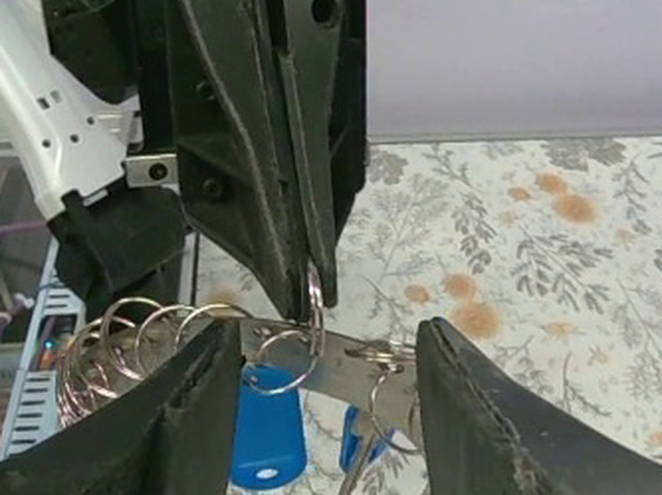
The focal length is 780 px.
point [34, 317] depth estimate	0.641 meters
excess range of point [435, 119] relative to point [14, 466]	0.804 meters
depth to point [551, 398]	0.591 meters
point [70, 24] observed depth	0.347 meters
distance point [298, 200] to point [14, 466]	0.115 meters
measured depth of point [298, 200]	0.188 meters
